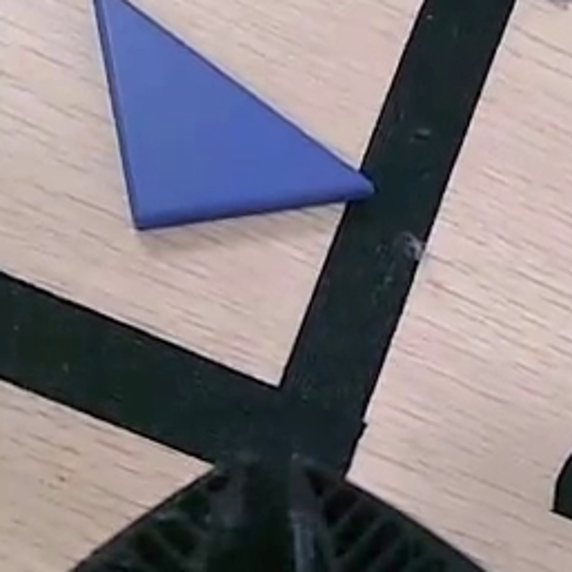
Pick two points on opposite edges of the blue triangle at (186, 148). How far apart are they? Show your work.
Real size ≈ 3.4 cm
Edges: (132, 222), (237, 81)
Size in the image = √((237 - 132)² + (222 - 81)²) = 176 px
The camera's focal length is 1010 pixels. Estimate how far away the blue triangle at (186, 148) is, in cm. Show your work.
Depth = focal length × real size / size in the image = 1010 × 3.4 / 176 = 19.5 cm
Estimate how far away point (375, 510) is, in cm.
12.5
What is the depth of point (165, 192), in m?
0.191
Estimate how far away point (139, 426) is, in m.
0.193
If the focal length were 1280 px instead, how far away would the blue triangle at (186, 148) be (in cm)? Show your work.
Depth = focal length × real size / size in the image = 1280 × 3.4 / 176 = 24.7 cm
